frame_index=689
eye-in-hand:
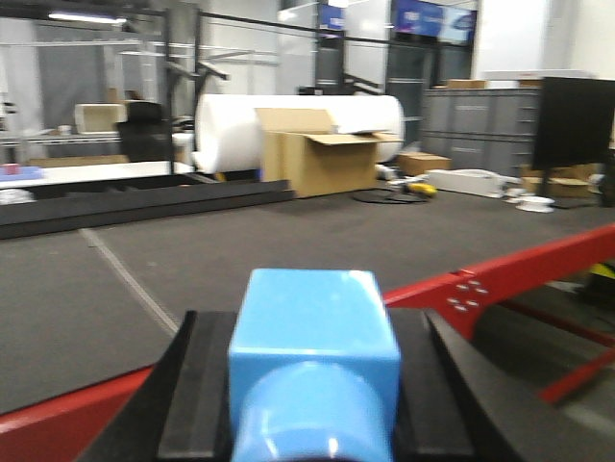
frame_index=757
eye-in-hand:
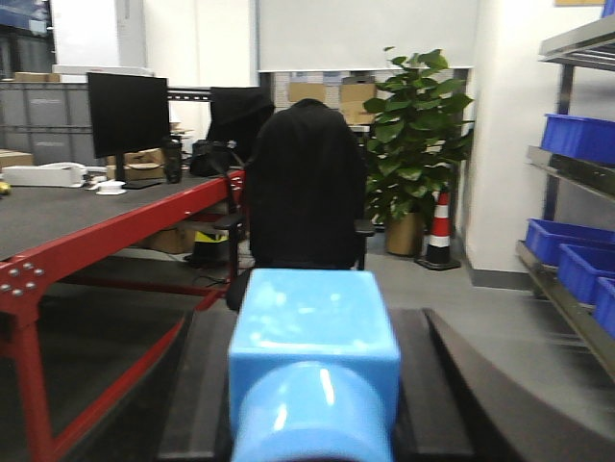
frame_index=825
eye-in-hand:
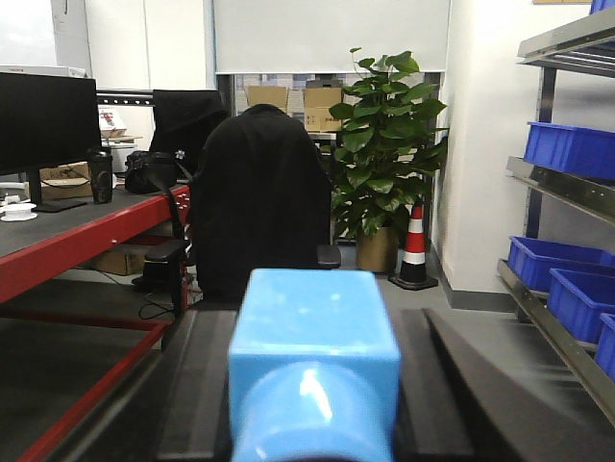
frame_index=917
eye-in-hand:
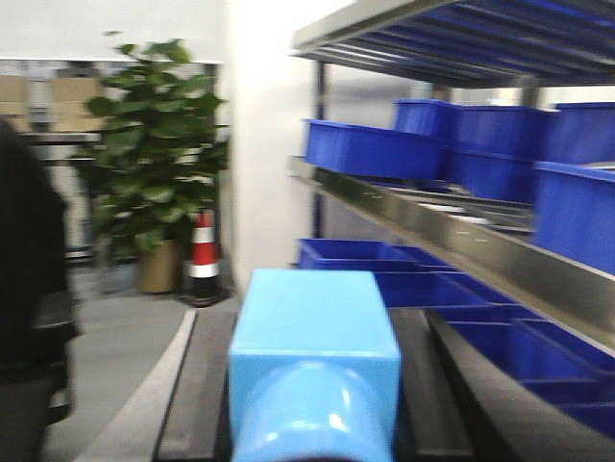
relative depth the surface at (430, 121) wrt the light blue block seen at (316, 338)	1.85 metres
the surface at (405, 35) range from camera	1.51 metres
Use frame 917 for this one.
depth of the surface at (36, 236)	1.38 metres
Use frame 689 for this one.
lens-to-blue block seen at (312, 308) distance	0.10 metres
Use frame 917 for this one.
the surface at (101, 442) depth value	0.07 metres
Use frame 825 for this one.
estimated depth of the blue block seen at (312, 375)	0.07 metres
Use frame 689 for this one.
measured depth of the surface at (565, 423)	0.08 metres
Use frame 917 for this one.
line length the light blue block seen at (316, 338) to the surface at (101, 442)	0.04 metres
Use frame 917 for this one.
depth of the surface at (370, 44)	1.70 metres
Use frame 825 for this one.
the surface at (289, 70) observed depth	3.39 metres
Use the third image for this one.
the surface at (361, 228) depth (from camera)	3.15 metres
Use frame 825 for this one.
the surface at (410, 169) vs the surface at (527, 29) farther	the surface at (410, 169)
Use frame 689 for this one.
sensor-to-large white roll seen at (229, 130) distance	1.97 metres
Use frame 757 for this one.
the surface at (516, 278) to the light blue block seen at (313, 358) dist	3.04 metres
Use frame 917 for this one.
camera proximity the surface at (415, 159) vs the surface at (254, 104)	the surface at (415, 159)
